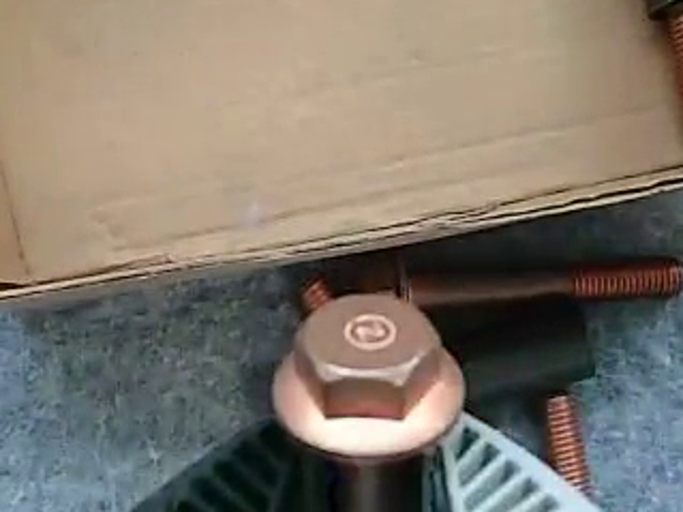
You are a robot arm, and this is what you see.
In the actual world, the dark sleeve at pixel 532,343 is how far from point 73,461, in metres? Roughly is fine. 0.11 m.
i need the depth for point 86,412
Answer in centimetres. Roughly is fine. 22 cm.
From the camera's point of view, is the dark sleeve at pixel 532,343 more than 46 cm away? Nope.
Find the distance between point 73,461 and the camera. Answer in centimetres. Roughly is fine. 22 cm.
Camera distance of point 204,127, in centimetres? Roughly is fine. 22 cm.
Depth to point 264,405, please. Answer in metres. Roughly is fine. 0.22 m.
